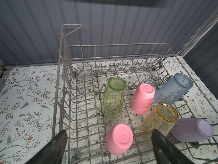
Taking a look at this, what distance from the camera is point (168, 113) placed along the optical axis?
264 millimetres

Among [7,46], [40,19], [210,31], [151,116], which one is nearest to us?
[151,116]

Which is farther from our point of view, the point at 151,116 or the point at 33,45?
the point at 33,45

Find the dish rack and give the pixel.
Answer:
[117, 46]

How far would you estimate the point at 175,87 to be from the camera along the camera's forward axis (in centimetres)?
33.6

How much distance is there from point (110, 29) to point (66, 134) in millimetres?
489

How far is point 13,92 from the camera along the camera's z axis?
0.417m

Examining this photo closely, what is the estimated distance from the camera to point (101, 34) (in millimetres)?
484

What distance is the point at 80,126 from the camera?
37.7cm

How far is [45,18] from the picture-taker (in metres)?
0.379

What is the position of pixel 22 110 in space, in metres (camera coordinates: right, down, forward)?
(-0.359, 0.111, 0.381)

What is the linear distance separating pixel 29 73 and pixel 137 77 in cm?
58.5

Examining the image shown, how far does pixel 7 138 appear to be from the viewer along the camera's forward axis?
1.075 ft

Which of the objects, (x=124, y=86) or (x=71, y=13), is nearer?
(x=124, y=86)

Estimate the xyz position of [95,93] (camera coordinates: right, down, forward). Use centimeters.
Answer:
(-6.6, 5.3, 45.2)

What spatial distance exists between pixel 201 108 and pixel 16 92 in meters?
0.928

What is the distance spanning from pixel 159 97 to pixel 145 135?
161mm

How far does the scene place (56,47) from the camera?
489 millimetres
